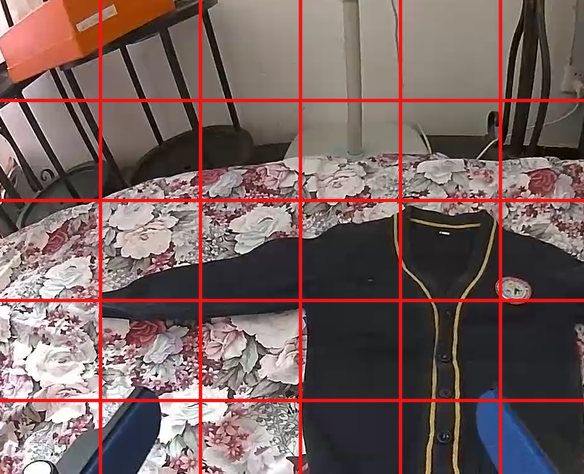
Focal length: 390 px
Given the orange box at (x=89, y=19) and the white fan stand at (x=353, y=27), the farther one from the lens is the white fan stand.
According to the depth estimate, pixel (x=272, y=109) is 134.6 centimetres from the camera.
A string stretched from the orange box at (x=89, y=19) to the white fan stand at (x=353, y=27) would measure 56.4 centimetres.
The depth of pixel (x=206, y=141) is 107.9 centimetres.
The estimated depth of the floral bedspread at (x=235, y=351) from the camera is 46.7 centimetres.
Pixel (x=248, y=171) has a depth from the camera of 67.1 centimetres.
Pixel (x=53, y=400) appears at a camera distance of 41.2 centimetres.
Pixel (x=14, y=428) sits 37.5 centimetres from the camera.
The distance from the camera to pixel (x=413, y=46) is 109.0 centimetres.
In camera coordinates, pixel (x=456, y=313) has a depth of 44.9 centimetres.
